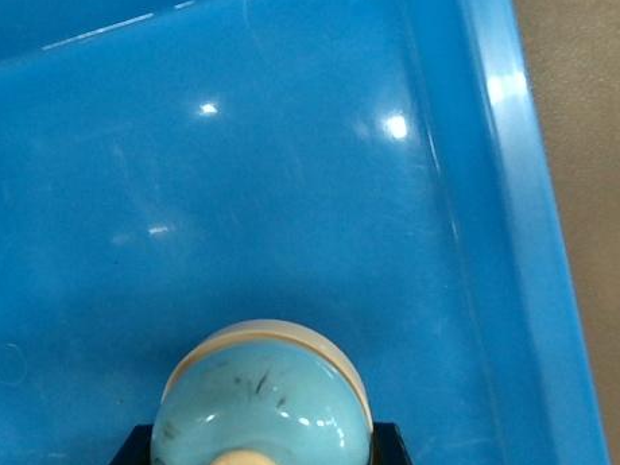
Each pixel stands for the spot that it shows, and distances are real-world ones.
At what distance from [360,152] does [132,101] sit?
0.270 ft

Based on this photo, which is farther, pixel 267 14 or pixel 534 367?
pixel 267 14

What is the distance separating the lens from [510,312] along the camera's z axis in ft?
0.506

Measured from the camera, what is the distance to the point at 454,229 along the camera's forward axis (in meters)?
0.174

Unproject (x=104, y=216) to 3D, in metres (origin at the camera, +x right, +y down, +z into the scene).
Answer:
(-0.075, -0.006, 0.188)

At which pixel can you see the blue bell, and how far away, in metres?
[256,415], 0.118 metres

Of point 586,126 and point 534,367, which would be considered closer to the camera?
point 534,367

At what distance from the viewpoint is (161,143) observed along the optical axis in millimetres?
185

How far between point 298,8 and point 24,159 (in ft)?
0.369

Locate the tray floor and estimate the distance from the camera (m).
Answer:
[270, 132], 0.180 m

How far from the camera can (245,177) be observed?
0.182 metres

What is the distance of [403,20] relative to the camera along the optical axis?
174 millimetres

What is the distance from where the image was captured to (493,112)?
145mm

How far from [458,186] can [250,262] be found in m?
0.075

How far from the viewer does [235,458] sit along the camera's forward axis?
0.113 metres

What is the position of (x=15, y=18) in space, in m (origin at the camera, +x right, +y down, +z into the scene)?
(-0.097, -0.070, 0.171)

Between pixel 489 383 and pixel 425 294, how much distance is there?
0.122 feet

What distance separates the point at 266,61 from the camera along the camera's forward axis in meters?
0.179
